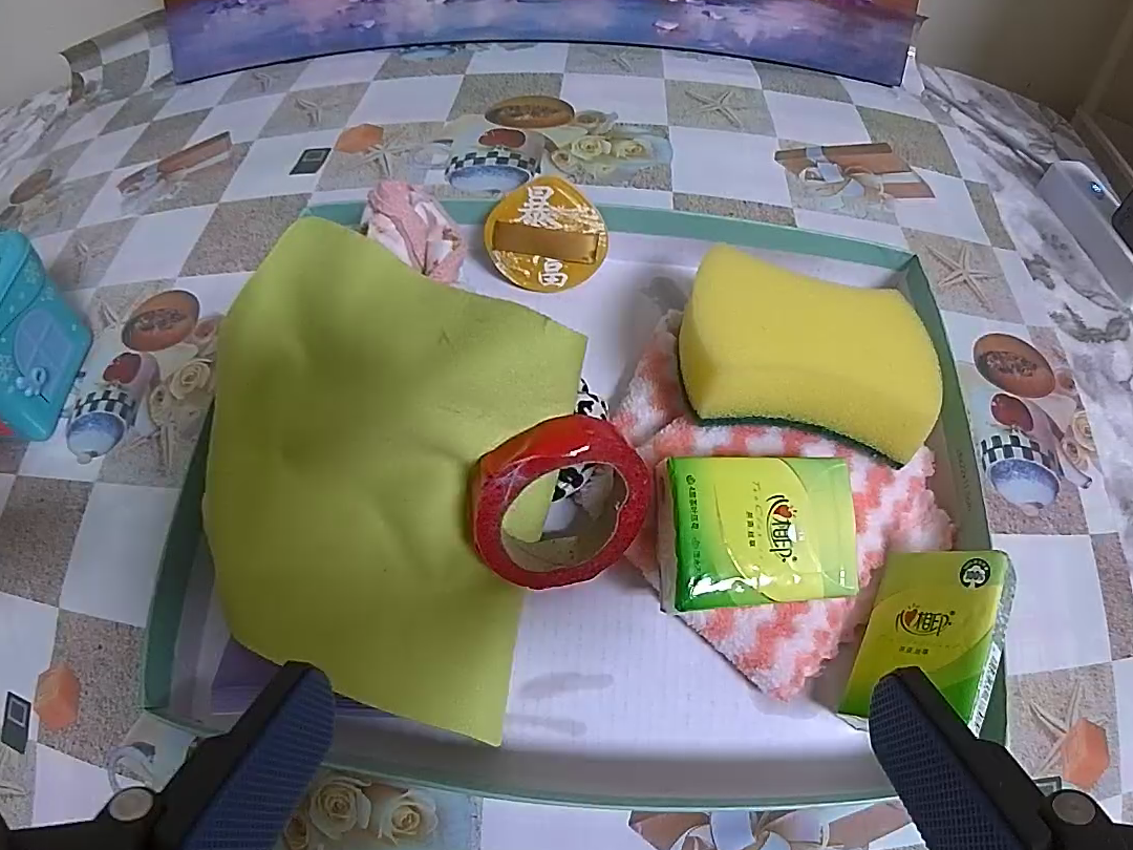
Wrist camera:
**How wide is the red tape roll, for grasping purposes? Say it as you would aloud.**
Six centimetres.

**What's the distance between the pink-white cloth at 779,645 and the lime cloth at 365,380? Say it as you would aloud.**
Sixteen centimetres.

